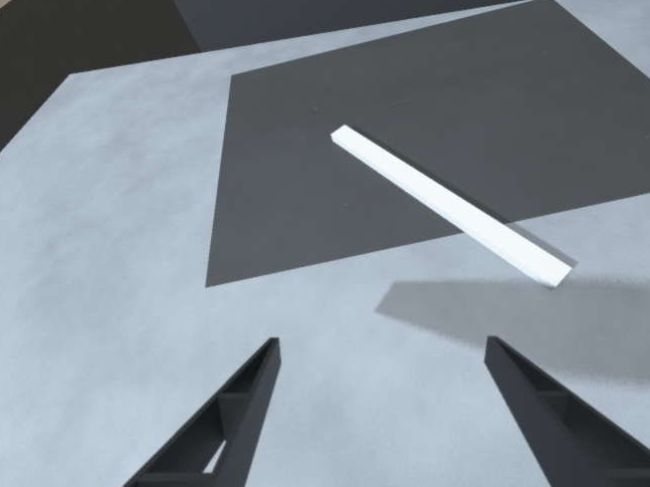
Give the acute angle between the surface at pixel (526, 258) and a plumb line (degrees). approx. 89°
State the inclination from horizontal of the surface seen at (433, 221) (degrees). approx. 0°
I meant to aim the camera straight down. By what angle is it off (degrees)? approx. 35°
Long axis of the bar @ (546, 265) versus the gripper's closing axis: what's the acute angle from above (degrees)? approx. 49°
